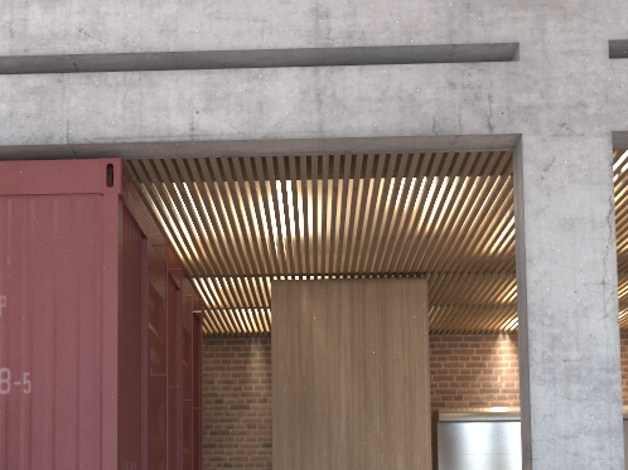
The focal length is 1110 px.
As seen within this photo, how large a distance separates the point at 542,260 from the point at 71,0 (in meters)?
3.26

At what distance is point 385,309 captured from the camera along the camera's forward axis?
34.4ft

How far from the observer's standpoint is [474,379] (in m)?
14.3

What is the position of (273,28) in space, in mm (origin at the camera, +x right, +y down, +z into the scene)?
(-252, -1229, 6938)

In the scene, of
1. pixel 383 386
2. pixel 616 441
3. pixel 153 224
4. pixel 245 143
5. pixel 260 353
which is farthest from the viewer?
pixel 260 353

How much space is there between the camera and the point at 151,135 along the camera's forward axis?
678 cm

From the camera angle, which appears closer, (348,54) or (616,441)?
(616,441)

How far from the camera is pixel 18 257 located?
6.73 m

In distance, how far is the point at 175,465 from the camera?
9.29m

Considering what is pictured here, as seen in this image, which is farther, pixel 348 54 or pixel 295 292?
pixel 295 292

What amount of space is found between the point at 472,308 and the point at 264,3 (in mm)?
6407

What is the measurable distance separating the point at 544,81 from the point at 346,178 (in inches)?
57.8

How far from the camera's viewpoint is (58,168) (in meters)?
6.84

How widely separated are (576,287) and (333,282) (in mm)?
4231

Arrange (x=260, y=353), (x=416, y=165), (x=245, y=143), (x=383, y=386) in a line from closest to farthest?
(x=245, y=143), (x=416, y=165), (x=383, y=386), (x=260, y=353)

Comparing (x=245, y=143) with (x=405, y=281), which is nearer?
(x=245, y=143)

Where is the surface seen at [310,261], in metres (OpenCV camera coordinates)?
(-0.03, 0.26, 10.81)

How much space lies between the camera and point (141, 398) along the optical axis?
7554 millimetres

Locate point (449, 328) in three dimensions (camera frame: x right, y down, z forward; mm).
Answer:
(1725, 1191, 14134)

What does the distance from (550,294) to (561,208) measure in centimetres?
52

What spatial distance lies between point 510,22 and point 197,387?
558 cm

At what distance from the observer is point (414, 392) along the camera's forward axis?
33.8 ft

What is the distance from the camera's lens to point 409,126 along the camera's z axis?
22.3 feet
